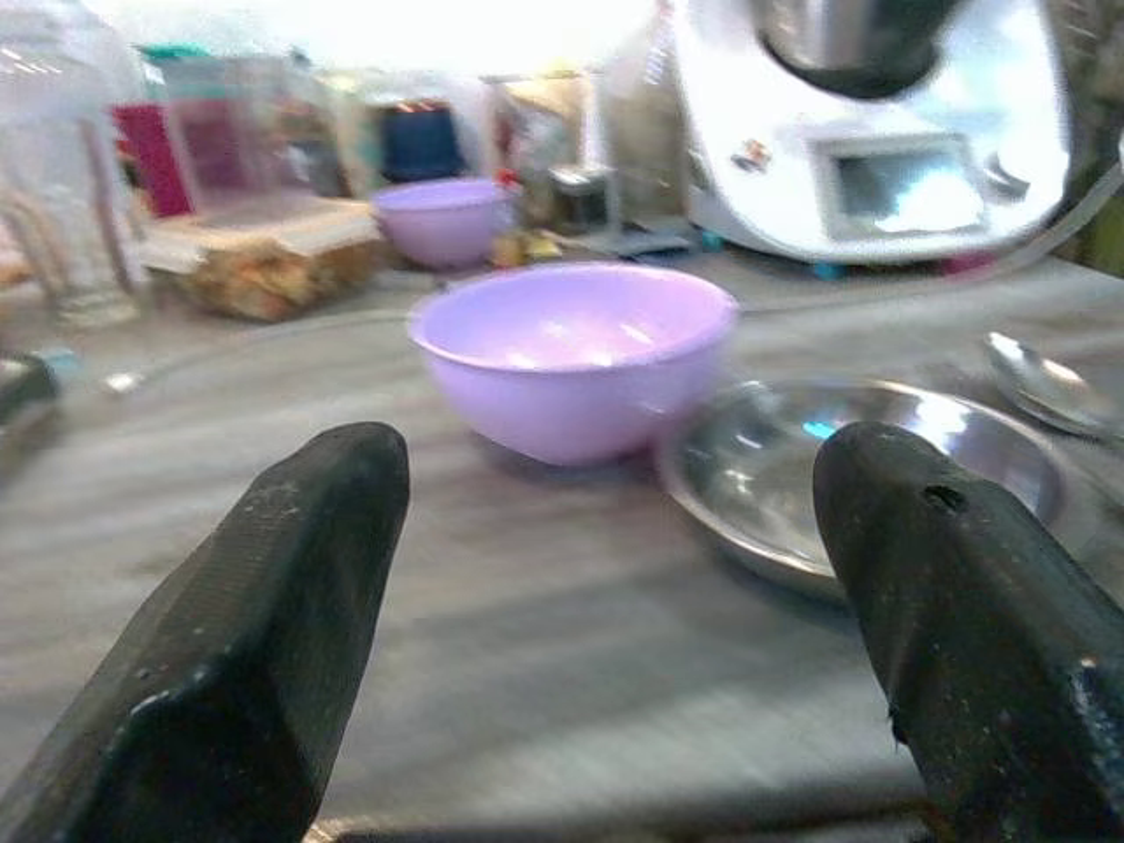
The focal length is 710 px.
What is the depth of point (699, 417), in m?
0.29
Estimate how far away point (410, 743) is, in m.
0.20
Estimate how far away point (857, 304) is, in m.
0.53
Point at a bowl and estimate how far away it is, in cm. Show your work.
Location: (594, 394)
Edge pixels: (427, 363), (720, 363)
Span in the image = 720 - 427 = 293 px
True span ≈ 12.3 cm
Depth = focal length * true span / span in the image = 710 * 12.3 / 293 = 29.8 cm
